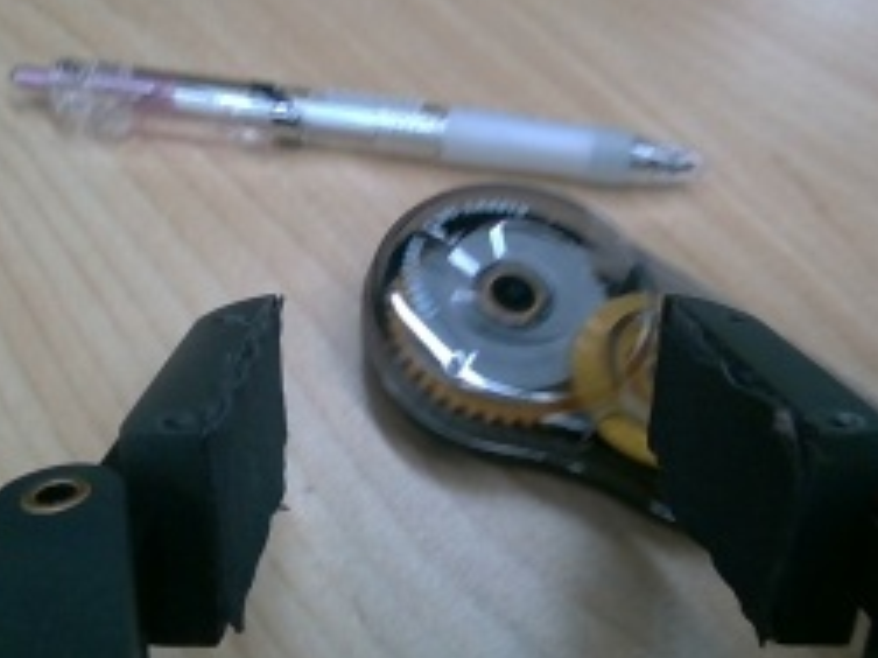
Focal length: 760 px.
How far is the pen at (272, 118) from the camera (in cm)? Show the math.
Actual size ≈ 14.6 cm
Opposite edges: (20, 88), (698, 170)
Size in pixels = sqrt((698 - 20)^2 + (170 - 88)^2) = 683 px
Depth = focal length * actual size / size in pixels = 760 * 14.6 / 683 = 16.2 cm
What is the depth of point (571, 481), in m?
0.121
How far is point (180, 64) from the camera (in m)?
0.180
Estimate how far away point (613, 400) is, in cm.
11.6
